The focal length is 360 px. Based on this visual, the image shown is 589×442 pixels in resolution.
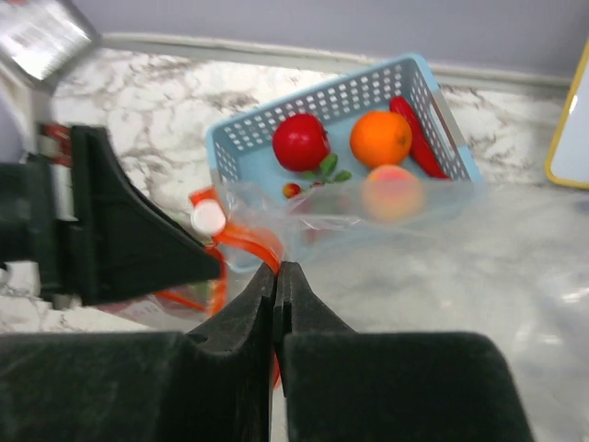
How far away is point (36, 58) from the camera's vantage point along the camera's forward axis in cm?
16.6

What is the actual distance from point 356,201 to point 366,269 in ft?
0.301

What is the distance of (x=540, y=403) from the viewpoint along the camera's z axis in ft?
1.255

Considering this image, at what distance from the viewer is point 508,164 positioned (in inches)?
18.28

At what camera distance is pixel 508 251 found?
0.434 m

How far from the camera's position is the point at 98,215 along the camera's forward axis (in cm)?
19.2

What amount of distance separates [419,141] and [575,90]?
171mm

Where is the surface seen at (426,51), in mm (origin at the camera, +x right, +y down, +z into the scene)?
(191, -251, 526)

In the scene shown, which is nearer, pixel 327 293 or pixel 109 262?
pixel 109 262

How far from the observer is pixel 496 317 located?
0.416 m

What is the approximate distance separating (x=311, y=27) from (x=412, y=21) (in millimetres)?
154

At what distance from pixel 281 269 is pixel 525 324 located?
0.395 metres

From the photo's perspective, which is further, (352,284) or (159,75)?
(159,75)

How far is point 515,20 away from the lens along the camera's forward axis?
43.7cm

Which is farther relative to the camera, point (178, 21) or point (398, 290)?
point (178, 21)

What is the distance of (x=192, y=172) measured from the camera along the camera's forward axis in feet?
1.881

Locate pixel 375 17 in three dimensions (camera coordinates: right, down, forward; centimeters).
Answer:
(11.1, -28.5, 50.0)

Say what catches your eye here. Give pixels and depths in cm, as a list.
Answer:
- blue basket (322, 97): 48.0 cm
